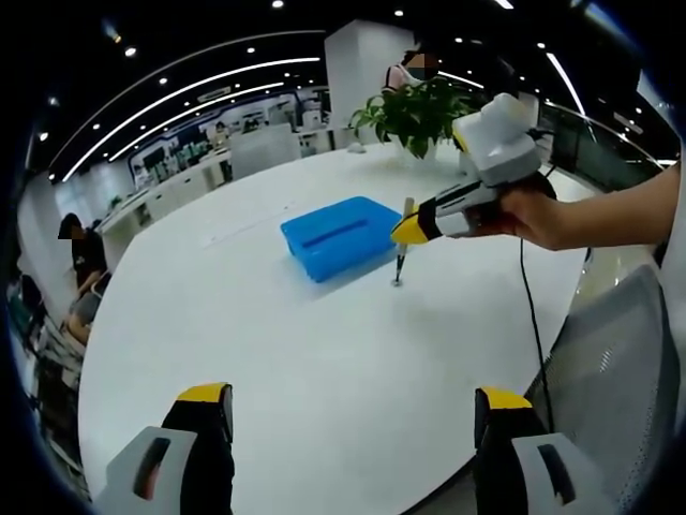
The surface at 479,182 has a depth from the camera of 18.8 centimeters.
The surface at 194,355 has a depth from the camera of 24.2 centimeters.
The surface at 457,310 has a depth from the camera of 26.8 centimeters.
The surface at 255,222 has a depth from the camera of 50.1 centimeters.
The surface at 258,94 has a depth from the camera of 344.7 centimeters.
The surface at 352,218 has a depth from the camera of 42.7 centimeters.
